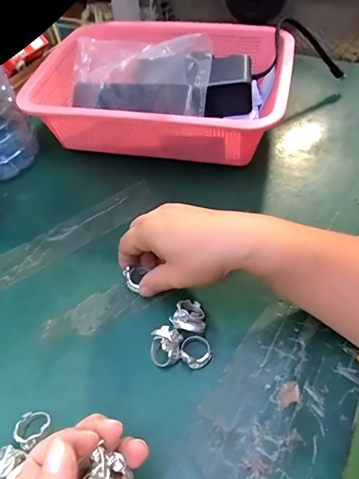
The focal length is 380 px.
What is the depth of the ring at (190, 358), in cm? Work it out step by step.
Edges: (195, 335), (195, 370)
Actual size ≈ 2.8 cm
Size in pixels = 370 - 335 = 35 px
Distance = focal length · actual size / size in pixels = 380 · 2.8 / 35 = 30.4 cm
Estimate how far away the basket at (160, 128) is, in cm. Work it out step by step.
Edges: (21, 88), (285, 113)
Actual size ≈ 33.6 cm
Size in pixels = √((285 - 21)² + (113 - 88)²) = 265 px
Distance = focal length · actual size / size in pixels = 380 · 33.6 / 265 = 48.2 cm
